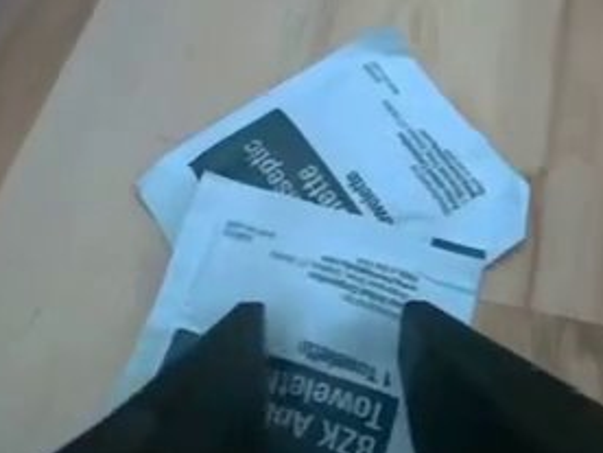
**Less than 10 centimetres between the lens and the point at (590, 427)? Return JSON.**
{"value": true}

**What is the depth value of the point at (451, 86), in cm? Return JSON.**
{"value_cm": 13.8}

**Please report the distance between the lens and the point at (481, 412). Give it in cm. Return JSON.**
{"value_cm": 7.6}

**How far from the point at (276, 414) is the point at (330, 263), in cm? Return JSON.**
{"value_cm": 2.6}

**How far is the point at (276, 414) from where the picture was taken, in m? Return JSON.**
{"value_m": 0.108}

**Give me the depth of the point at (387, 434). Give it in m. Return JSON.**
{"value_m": 0.106}

